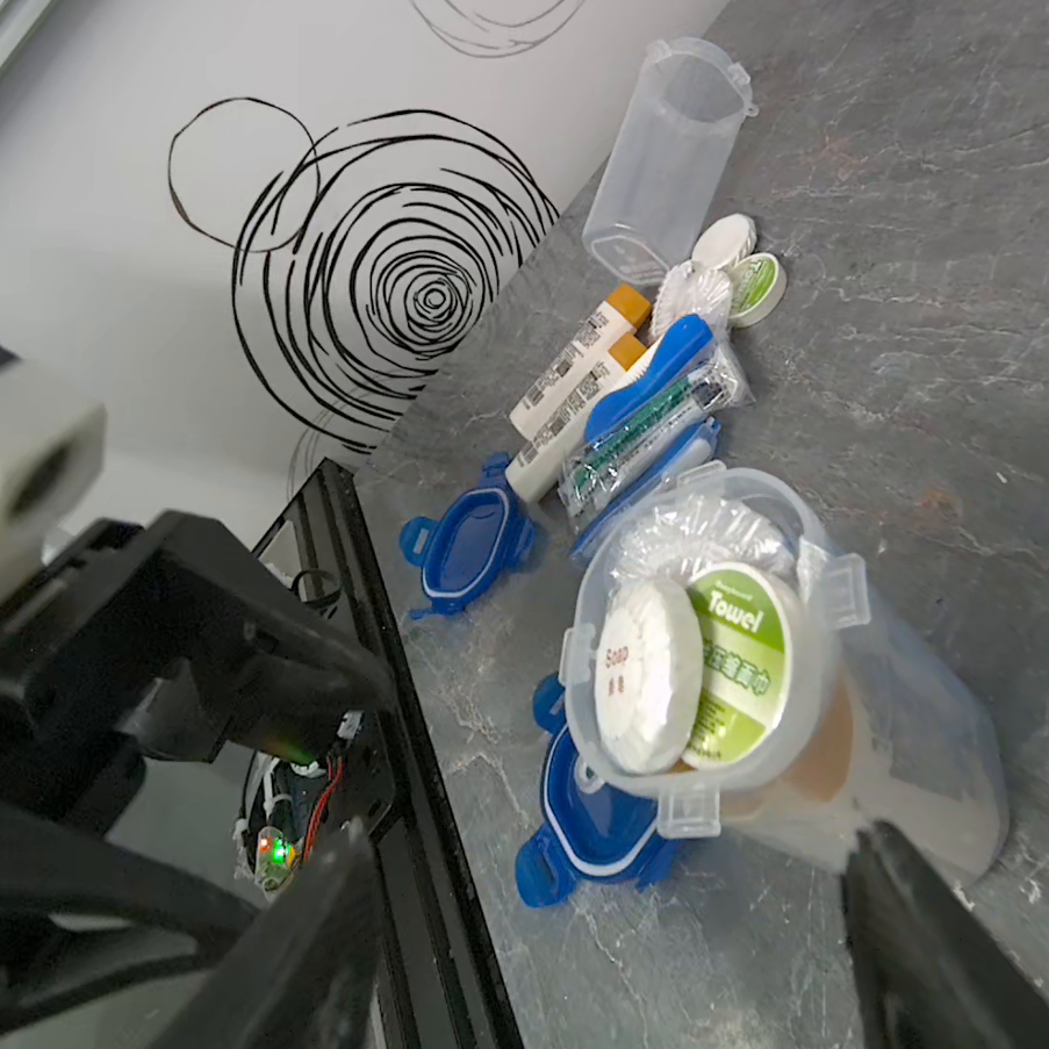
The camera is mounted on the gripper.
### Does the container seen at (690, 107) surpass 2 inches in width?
yes

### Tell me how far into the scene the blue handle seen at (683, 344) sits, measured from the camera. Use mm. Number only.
443

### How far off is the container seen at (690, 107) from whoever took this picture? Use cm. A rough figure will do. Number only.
54

